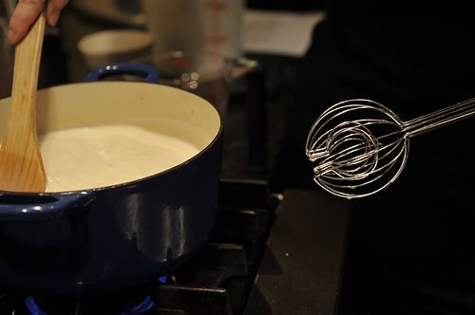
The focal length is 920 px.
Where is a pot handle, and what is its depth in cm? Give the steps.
Location: (124, 70)
Endpoints: (85, 77), (157, 71)
Apparent span = sqrt((157 - 85)^2 + (77 - 71)^2) = 72 px
Physical span ≈ 9.2 cm
Distance from the camera = focal length * physical span / apparent span = 920 * 9.2 / 72 = 117.6 cm
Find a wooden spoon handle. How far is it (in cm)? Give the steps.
Location: (28, 65)
Endpoints: (21, 110), (43, 11)
Apparent span = sqrt((43 - 21)^2 + (110 - 11)^2) = 101 px
Physical span ≈ 11.8 cm
Distance from the camera = focal length * physical span / apparent span = 920 * 11.8 / 101 = 107.5 cm
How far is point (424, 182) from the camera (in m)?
1.310
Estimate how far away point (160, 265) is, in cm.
100.0
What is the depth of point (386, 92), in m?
1.344
